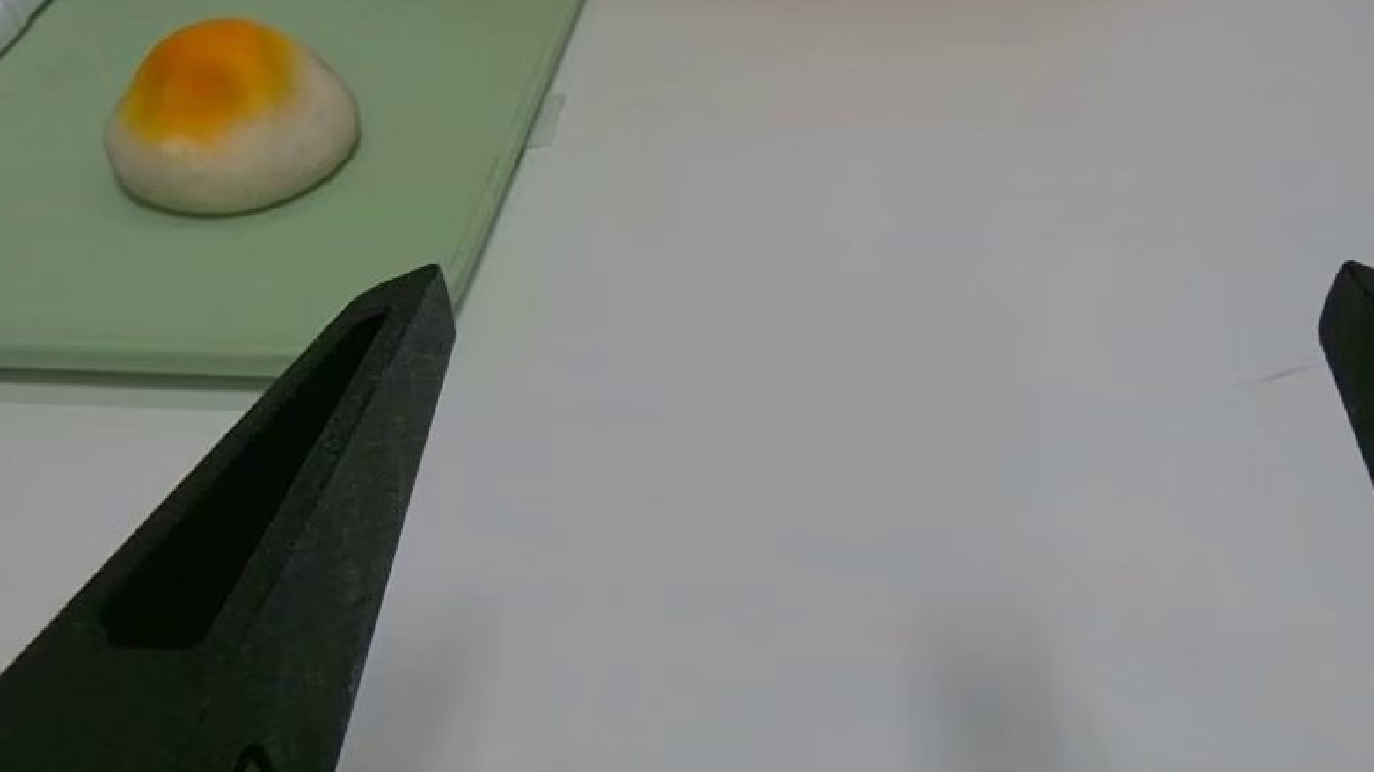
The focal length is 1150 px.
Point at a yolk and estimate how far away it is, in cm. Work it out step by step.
Position in the image: (217, 72)
Edge pixels: (132, 80), (294, 80)
Span in the image = 294 − 132 = 162 px
Real span ≈ 4.1 cm
Distance = focal length × real span / span in the image = 1150 × 4.1 / 162 = 29.1 cm
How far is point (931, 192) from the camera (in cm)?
31.7
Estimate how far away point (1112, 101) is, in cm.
35.5
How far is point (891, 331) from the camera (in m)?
0.273
